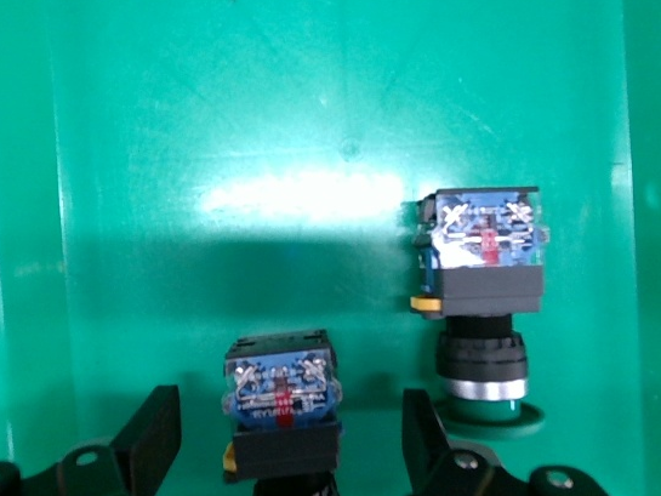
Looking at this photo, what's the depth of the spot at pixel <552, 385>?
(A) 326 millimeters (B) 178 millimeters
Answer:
B
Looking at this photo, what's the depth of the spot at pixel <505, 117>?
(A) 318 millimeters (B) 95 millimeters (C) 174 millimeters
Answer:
C
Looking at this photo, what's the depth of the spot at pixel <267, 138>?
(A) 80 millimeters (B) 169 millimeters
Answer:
B
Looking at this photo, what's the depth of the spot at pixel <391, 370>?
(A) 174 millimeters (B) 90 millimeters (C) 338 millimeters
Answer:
A
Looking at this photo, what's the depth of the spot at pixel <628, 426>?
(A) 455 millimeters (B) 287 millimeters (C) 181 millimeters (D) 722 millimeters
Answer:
C
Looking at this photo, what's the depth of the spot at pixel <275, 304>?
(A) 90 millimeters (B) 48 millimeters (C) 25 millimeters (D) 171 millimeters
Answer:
D
